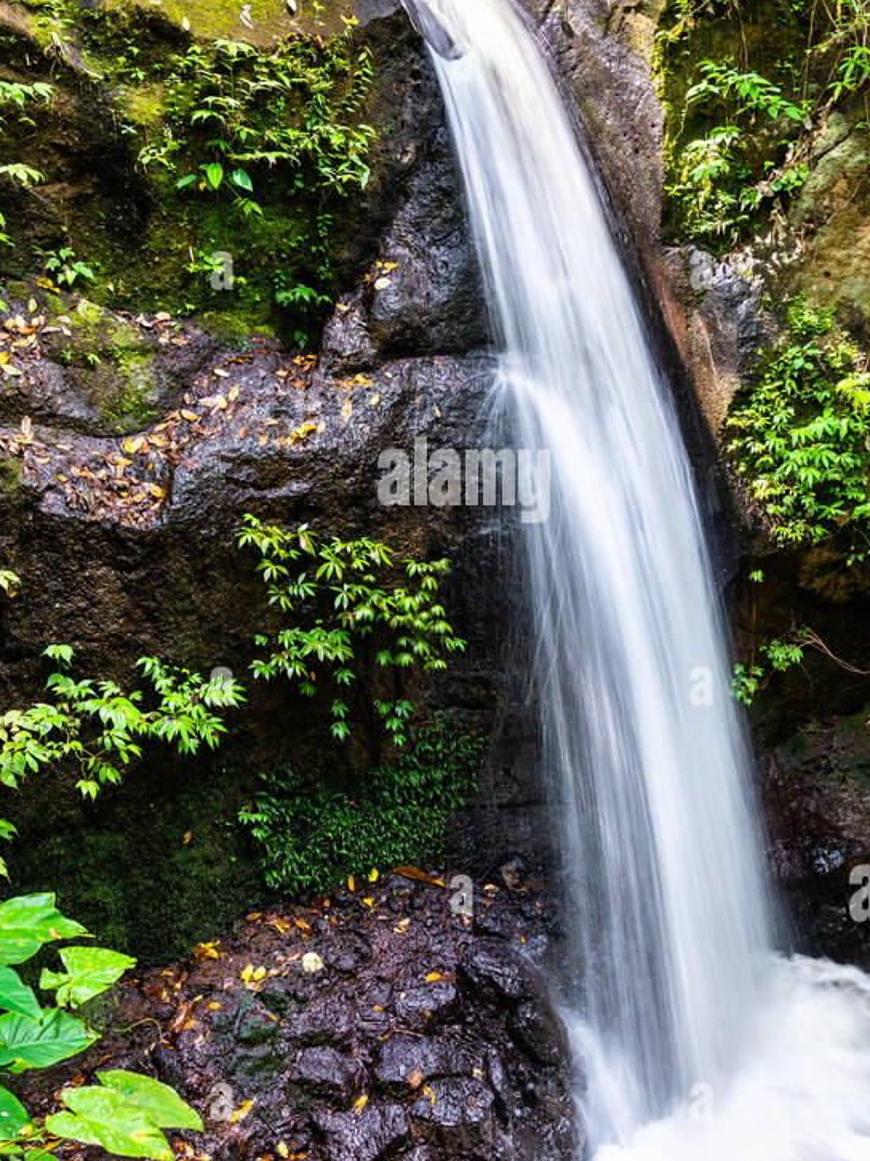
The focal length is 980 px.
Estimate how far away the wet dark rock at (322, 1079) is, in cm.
452.7
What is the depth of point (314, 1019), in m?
4.742
